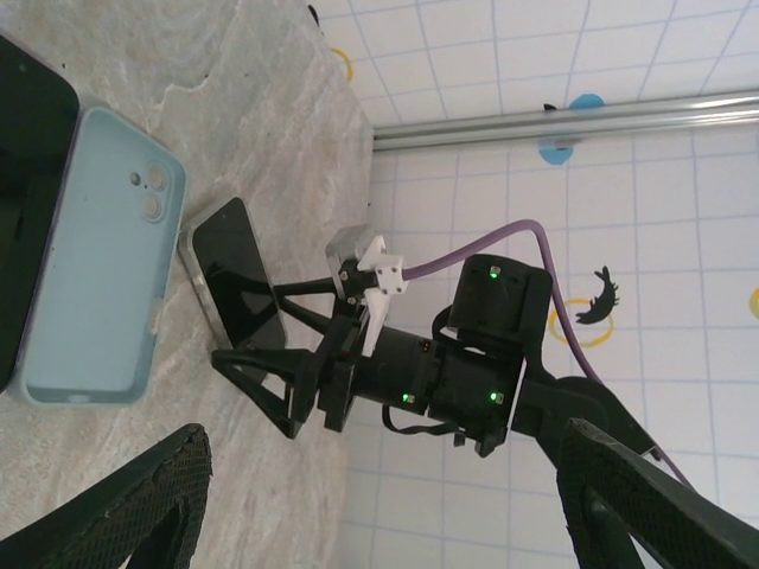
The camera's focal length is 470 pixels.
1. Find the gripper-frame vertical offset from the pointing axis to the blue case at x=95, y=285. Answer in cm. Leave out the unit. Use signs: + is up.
-3.7
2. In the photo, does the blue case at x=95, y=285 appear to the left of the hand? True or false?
True
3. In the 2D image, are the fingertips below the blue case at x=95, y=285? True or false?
True
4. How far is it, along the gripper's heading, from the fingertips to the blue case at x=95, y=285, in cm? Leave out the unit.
14.4
